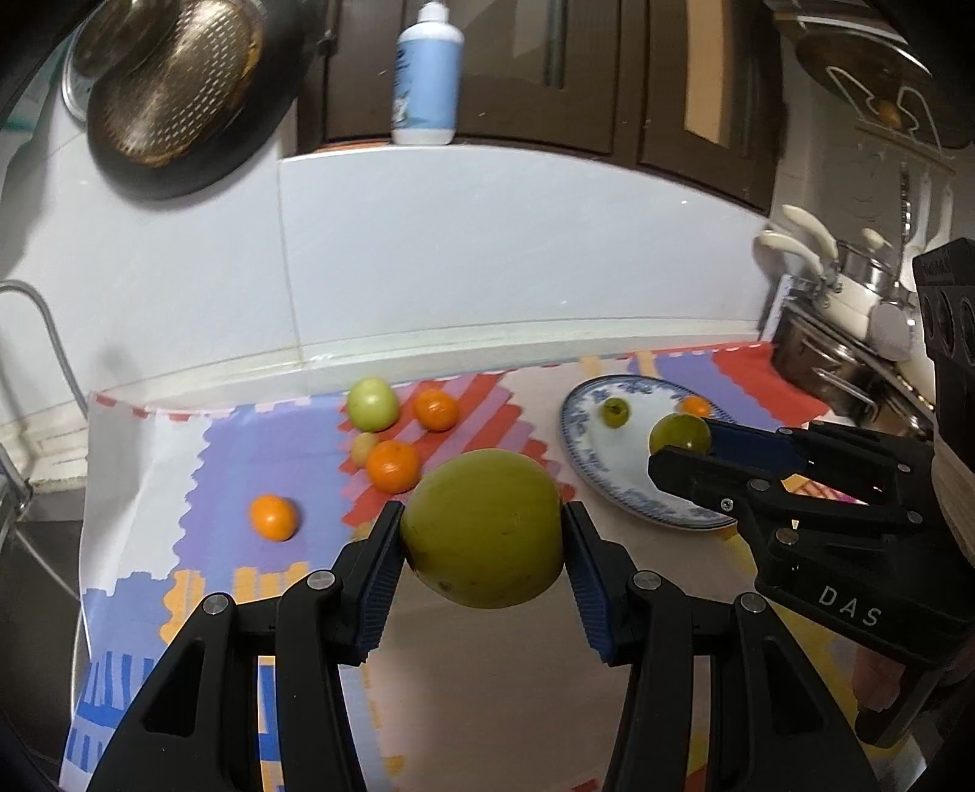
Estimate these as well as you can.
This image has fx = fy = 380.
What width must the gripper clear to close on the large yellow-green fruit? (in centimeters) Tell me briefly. 4.4 cm, roughly.
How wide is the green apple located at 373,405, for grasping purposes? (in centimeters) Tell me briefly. Roughly 4.7 cm.
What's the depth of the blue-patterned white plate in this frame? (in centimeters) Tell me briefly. It's about 31.5 cm away.
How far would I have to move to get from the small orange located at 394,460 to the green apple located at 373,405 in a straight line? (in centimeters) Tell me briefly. My estimate is 7.3 cm.
